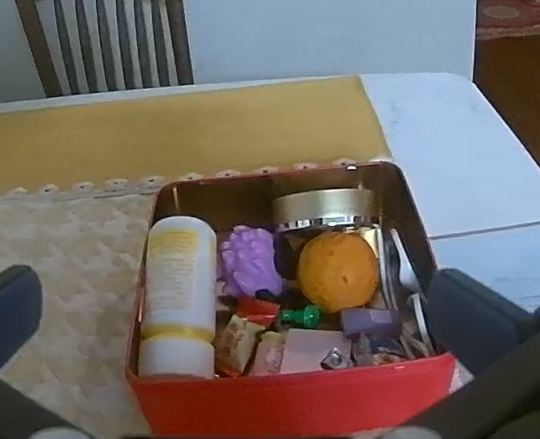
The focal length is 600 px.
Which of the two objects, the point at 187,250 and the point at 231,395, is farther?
the point at 187,250

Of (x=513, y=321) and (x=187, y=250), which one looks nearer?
(x=513, y=321)

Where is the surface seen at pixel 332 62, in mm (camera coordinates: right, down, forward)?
(155, -377, 1407)

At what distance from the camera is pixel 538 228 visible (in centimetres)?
45.4

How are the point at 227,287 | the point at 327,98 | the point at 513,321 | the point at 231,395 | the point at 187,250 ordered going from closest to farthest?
the point at 513,321
the point at 231,395
the point at 187,250
the point at 227,287
the point at 327,98

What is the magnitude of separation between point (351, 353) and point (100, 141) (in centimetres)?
37.9

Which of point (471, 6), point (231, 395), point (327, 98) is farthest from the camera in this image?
point (471, 6)

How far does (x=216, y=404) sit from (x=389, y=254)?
153 mm

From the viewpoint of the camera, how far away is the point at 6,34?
129.5 centimetres

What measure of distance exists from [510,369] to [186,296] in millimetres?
287

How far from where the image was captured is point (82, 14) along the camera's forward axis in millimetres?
1251

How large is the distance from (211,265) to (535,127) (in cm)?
180.9

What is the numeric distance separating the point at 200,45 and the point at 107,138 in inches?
31.91

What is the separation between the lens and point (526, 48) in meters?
2.329

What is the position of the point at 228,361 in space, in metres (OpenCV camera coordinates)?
(-0.025, 0.089, 0.365)

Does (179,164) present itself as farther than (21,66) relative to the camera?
No

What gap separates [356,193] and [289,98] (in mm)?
277

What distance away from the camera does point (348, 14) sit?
4.362 feet

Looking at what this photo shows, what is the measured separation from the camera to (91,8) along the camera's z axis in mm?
1260

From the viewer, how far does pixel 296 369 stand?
0.356 metres

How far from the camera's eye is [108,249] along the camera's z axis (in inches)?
18.98

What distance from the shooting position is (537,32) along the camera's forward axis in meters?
2.439

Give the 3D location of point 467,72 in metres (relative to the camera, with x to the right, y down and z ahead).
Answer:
(0.512, -0.365, 1.440)
